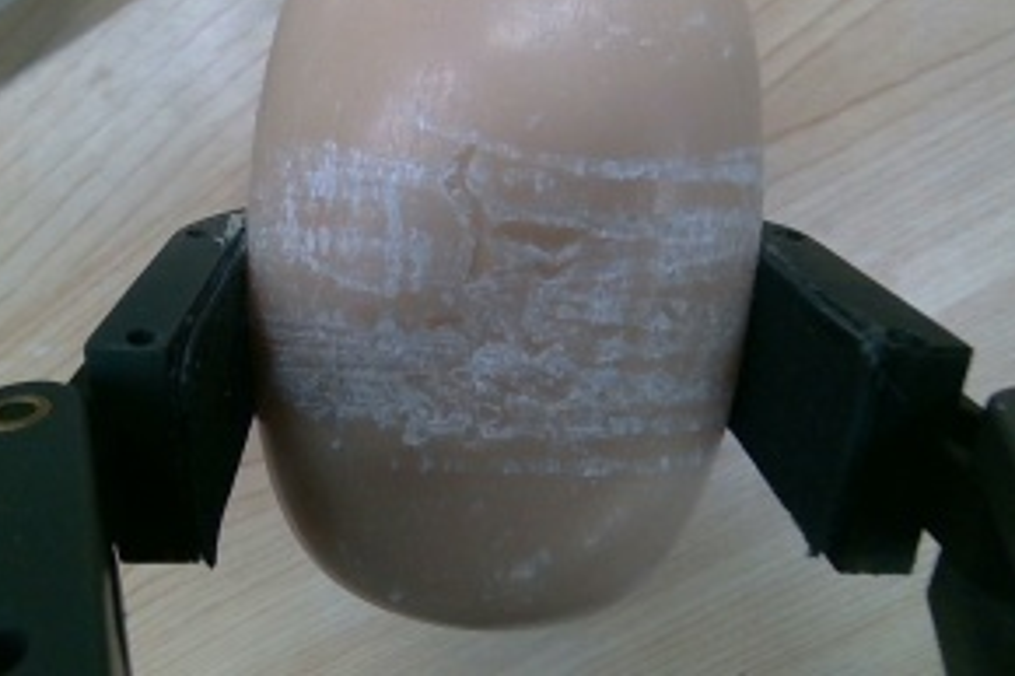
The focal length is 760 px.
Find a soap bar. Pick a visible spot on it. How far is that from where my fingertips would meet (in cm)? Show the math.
Where the fingertips would meet: at (474, 269), depth ≈ 11.2 cm
Soap bar: at (505, 162), depth ≈ 6.1 cm
Forward = object depth - fingertip depth = 6.1 - 11.2 = -5.1 cm
Right of the fingertips ≈ -0.2 cm
Down from the fingertips ≈ -0.9 cm
Total distance = √(forward² + right² + down²) = √((-5.1)² + (-0.2)² + (-0.9)²) = 5.2 cm
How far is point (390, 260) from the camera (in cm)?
6.5
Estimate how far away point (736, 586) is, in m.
0.148
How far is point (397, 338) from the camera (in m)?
0.067
